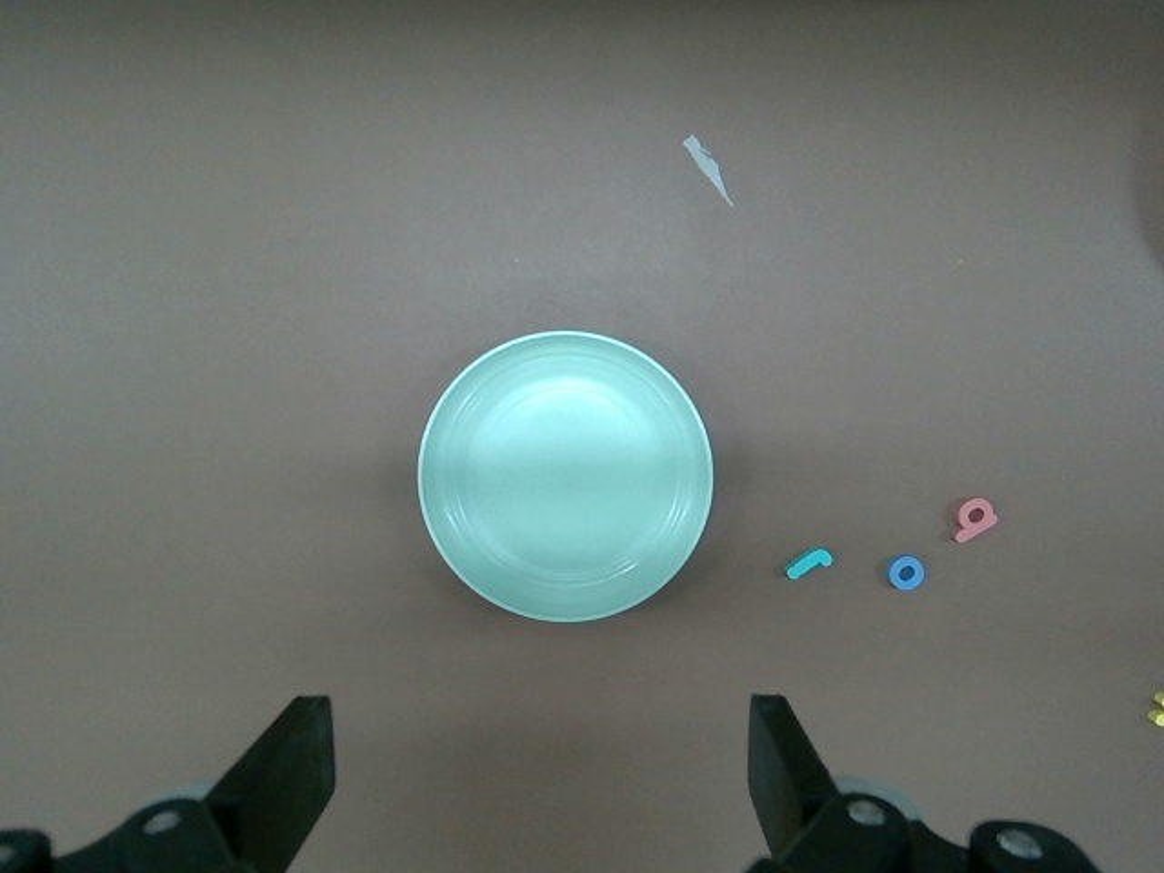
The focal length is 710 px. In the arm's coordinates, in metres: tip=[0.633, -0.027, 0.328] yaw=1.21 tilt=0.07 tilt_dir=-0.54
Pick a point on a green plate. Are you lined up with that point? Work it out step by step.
Green plate: pixel (566, 479)
Spot straight below the gripper: (578, 460)
Offset right in the picture ~ -0.009 m
Offset up in the picture ~ -0.013 m
Picture right, in the arm's axes = (cos(yaw), sin(yaw)) = (cos(1.21), sin(1.21)) = (0.353, 0.936)
Picture up, in the arm's axes = (-sin(yaw), cos(yaw)) = (-0.936, 0.353)
Move = offset right * picture right + offset up * picture up = -0.009 * (0.353, 0.936) + (-0.013) * (-0.936, 0.353) = (0.009, -0.013) m
New position = tip + move = (0.633, -0.027) + (0.009, -0.013) = (0.642, -0.040) m
Length of the move = sqrt(0.009**2 + (-0.013)**2) = 0.016 m
Lined up (within 0.02 m)? 0.016 < 0.02, so yes
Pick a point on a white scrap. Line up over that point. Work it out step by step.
White scrap: pixel (710, 168)
Spot straight below the gripper: (578, 460)
Offset right in the picture ~ 0.093 m
Offset up in the picture ~ 0.194 m
Picture right, in the arm's axes = (cos(yaw), sin(yaw)) = (cos(1.21), sin(1.21)) = (0.353, 0.936)
Picture up, in the arm's axes = (-sin(yaw), cos(yaw)) = (-0.936, 0.353)
Move = offset right * picture right + offset up * picture up = 0.093 * (0.353, 0.936) + 0.194 * (-0.936, 0.353) = (-0.149, 0.156) m
New position = tip + move = (0.633, -0.027) + (-0.149, 0.156) = (0.484, 0.129) m
Length of the move = sqrt((-0.149)**2 + 0.156**2) = 0.216 m
Lined up before the move (within 0.02 m)? 0.216 >= 0.02, so no
